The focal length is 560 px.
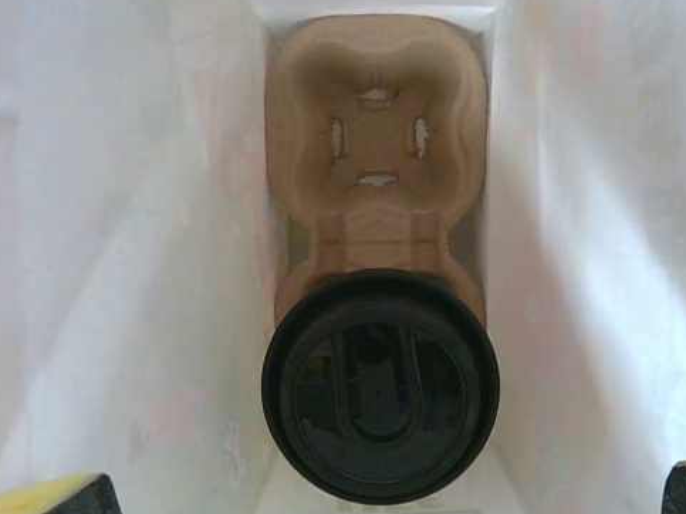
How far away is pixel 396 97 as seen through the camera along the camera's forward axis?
0.293 meters

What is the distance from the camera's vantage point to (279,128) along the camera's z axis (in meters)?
0.271

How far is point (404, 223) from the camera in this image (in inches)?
10.62

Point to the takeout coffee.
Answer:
(378, 384)

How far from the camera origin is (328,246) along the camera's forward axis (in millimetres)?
274

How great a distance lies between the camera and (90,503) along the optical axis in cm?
8.7

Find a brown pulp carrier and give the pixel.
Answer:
[377, 105]
